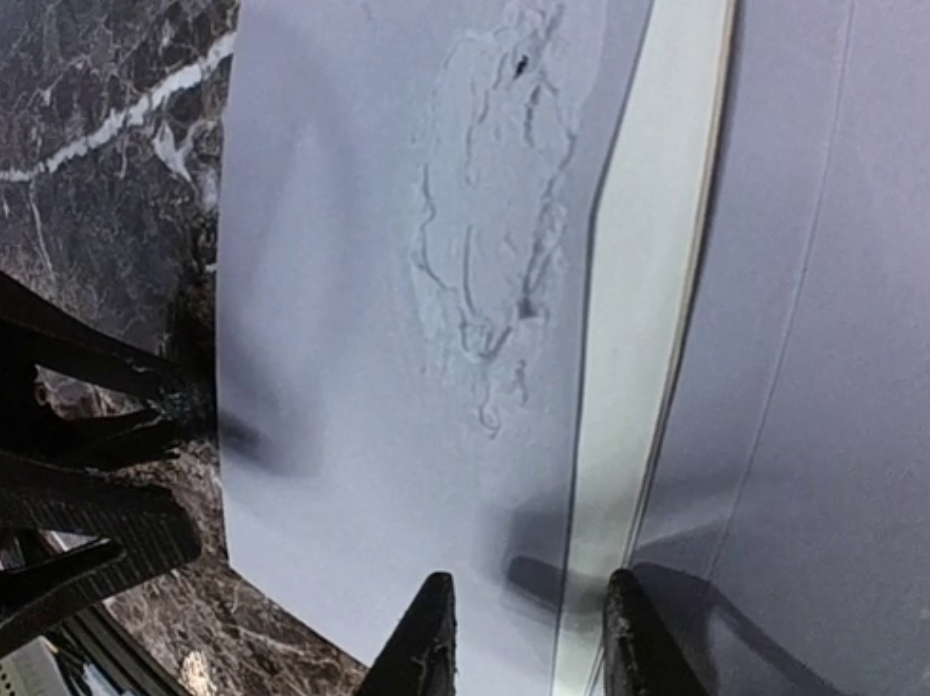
The camera sees the letter at column 650, row 287 at a depth of 8.6 cm.
The lateral and vertical move bringing the gripper in line with the letter at column 650, row 287 is 1.6 cm right and 4.8 cm up.
